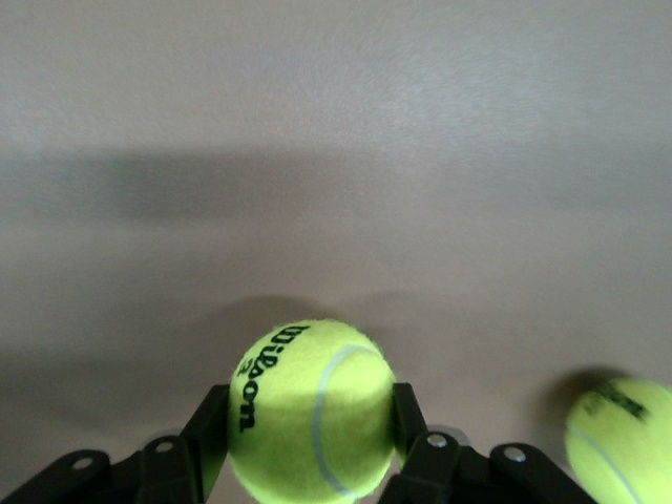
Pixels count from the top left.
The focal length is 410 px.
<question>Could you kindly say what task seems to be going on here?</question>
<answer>The gripper seems to be picking up or holding a tennis ball.</answer>
<question>Say whether the surface at (629, 138) is located less than 10 centimeters from the camera that shot this.</question>
<answer>no</answer>
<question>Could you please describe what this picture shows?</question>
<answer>A black gripper has a tennis ball between its two fingers above a plain greyish surface, with another tennis ball partly in view at the right edge.</answer>
<question>i need the depth for the ball @ (312, 410)</question>
<answer>approx. 12.4 centimeters</answer>
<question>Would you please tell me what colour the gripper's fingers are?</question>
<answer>The gripper's fingers are black.</answer>
